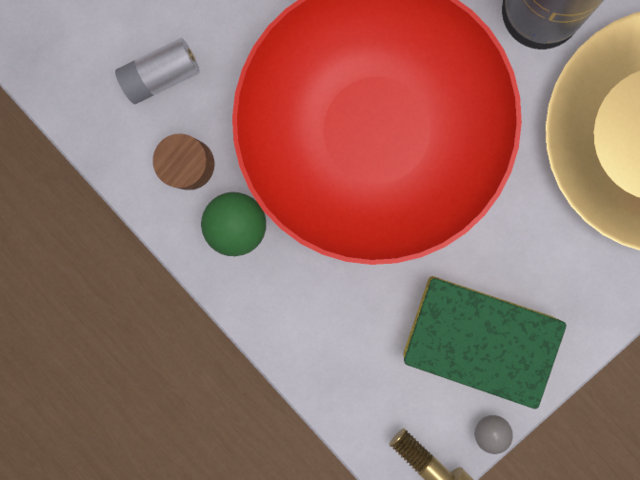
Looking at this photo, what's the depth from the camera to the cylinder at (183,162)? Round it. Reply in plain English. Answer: That's 19 inches.
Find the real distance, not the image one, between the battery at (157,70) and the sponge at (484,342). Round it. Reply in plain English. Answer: That's roughly 11 inches.
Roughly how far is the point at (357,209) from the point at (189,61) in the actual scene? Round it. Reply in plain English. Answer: Estimated: 6 inches.
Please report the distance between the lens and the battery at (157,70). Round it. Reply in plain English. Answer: Depth: 19 inches.
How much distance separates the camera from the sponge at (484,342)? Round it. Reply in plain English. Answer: About 18 inches from the camera.
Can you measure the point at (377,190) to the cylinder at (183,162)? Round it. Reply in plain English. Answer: Somewhere around 5 inches.
